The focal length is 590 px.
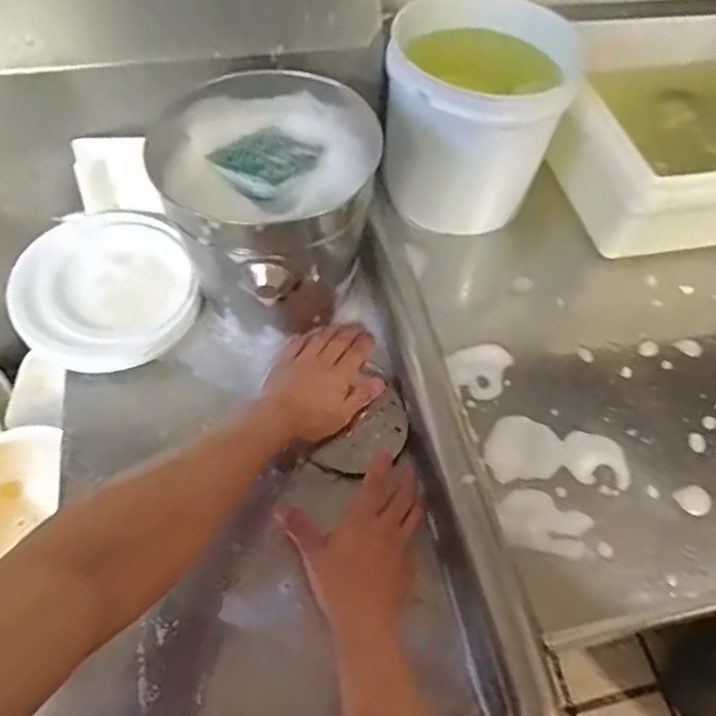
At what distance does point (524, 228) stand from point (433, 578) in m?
0.409

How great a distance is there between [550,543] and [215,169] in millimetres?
443

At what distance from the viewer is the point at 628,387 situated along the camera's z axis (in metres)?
0.589

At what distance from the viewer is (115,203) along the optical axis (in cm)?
69.5

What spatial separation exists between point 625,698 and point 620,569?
88.1 cm

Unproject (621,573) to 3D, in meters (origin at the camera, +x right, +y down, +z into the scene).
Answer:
(0.217, 0.178, 0.486)

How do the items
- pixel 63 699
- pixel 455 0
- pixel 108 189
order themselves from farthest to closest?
pixel 108 189, pixel 455 0, pixel 63 699

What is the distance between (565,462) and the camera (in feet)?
1.786

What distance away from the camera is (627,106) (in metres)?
0.689

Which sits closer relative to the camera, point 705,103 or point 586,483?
point 586,483

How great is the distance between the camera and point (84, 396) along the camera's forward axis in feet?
1.955

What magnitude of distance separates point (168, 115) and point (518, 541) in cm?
49.4

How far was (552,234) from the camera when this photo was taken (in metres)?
0.695

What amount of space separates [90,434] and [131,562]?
261mm

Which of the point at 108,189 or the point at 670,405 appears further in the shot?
the point at 108,189

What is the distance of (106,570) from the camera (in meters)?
0.351

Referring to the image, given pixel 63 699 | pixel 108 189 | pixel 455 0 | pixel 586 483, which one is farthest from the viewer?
pixel 108 189

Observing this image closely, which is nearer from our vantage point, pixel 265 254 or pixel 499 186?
pixel 265 254

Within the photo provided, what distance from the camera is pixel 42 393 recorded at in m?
0.868

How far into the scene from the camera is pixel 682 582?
1.609 feet

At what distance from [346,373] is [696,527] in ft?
1.129

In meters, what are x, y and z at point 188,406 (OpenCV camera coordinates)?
(-0.177, 0.051, 0.616)

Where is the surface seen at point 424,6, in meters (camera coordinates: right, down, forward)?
(0.068, -0.360, 0.604)
